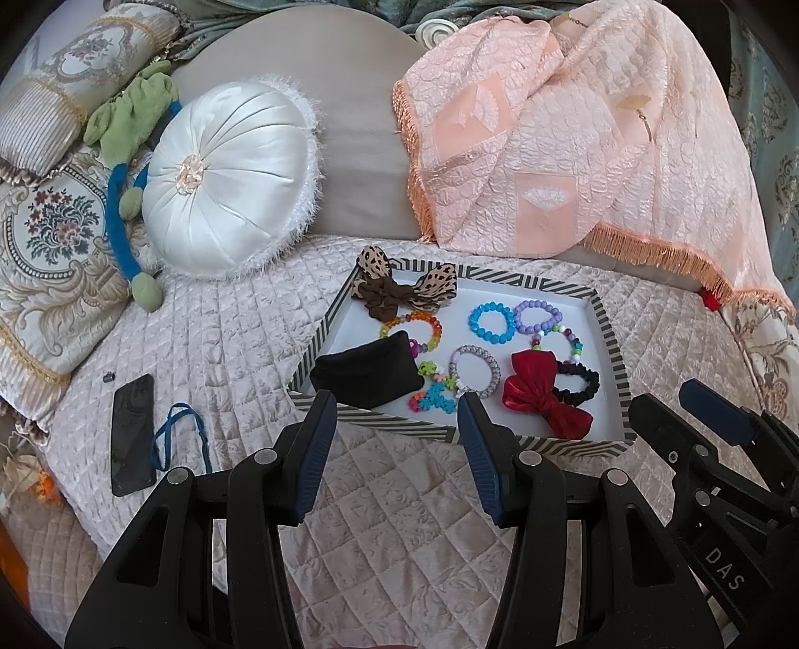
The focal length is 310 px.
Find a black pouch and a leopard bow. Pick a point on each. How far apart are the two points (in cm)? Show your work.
Black pouch: at (370, 375), depth ≈ 27.2 cm
Leopard bow: at (378, 289), depth ≈ 35.9 cm
Gap across the image ≈ 8.6 cm
Depth gap = 35.9 − 27.2 = 8.7 cm
Straight-line distance = √(gap across the image² + depth gap²) = √(8.6² + 8.7²) = 12.2 cm
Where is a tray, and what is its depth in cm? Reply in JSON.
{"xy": [345, 327], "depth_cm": 36.4}
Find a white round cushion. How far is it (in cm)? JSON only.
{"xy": [234, 167], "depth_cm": 37.8}
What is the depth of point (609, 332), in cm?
30.4
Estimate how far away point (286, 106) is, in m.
0.382
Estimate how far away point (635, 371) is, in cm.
30.0
